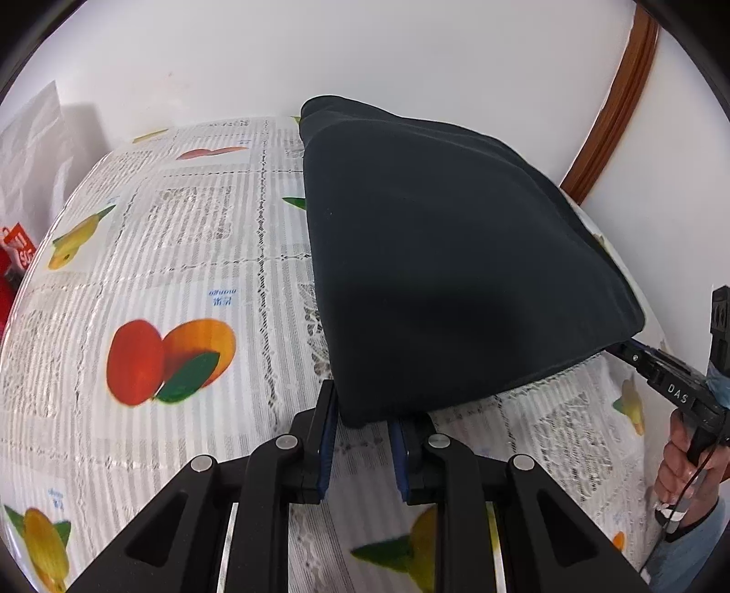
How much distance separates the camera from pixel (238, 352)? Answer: About 144 millimetres
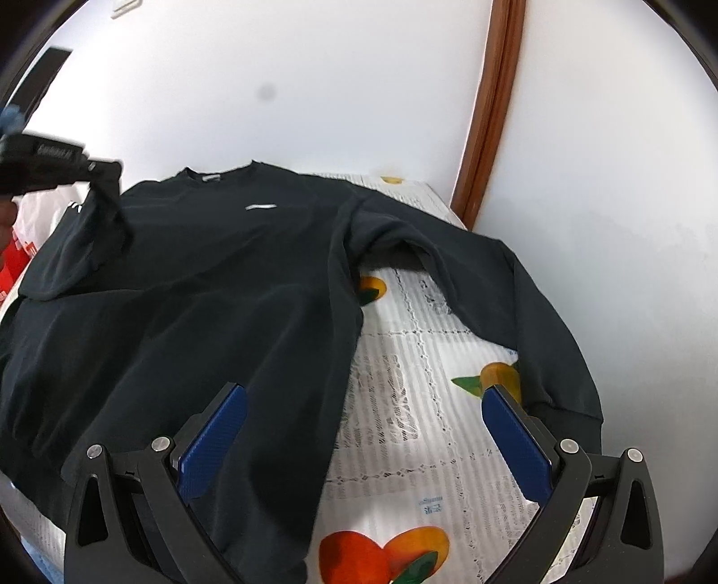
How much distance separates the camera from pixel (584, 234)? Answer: About 309 millimetres
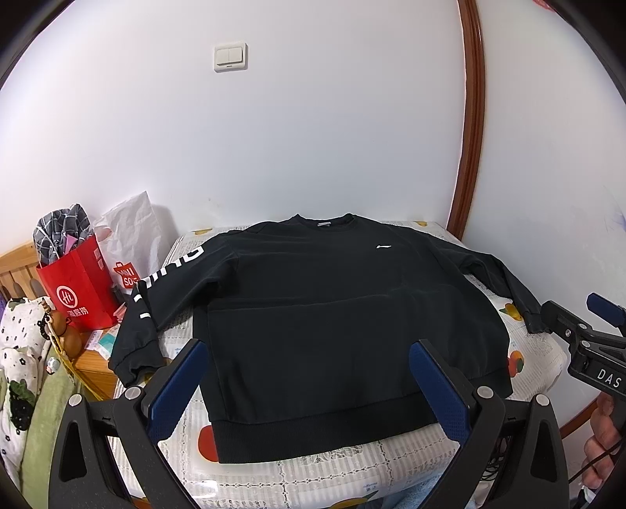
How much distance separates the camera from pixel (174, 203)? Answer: About 651 millimetres
